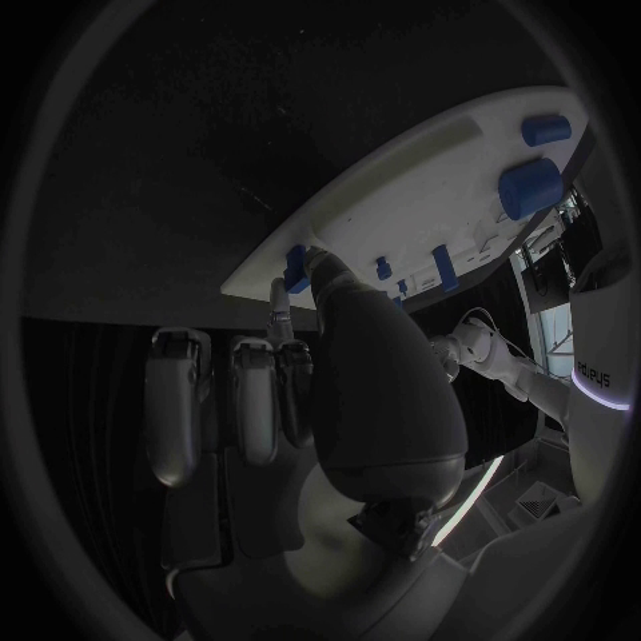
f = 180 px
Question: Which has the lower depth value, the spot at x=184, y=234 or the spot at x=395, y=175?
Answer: When the spot at x=184, y=234 and the spot at x=395, y=175 are compared by distance to the camera, the closer is the spot at x=395, y=175.

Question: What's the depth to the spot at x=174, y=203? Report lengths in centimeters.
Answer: The camera's distance to the spot at x=174, y=203 comes out to 7.4 centimetres.

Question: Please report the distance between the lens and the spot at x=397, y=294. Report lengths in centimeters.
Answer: The camera's distance to the spot at x=397, y=294 comes out to 34.5 centimetres.

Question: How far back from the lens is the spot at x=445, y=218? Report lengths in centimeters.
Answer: The distance from the camera to the spot at x=445, y=218 is 11.2 centimetres.

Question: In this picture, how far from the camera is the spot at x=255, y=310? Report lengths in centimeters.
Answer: From where the picture was taken, the spot at x=255, y=310 is about 24.6 centimetres away.

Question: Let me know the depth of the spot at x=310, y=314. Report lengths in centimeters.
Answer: The camera's distance to the spot at x=310, y=314 comes out to 32.7 centimetres.

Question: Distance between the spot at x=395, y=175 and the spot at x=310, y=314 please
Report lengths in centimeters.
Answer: The segment joining the spot at x=395, y=175 and the spot at x=310, y=314 has a length of 26.2 centimetres.

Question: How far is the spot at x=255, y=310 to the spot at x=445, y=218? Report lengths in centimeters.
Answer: The spot at x=445, y=218 lies at a distance from the spot at x=255, y=310 of about 23.8 centimetres.

